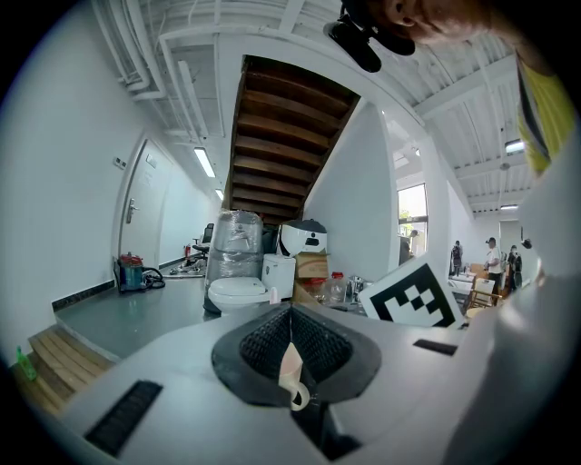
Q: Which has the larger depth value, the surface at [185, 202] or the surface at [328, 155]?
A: The surface at [185, 202].
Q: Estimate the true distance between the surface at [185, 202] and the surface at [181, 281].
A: About 2.06 m.
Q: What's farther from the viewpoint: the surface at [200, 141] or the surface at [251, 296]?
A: The surface at [200, 141].
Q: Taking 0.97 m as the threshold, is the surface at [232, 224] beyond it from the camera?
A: Yep.
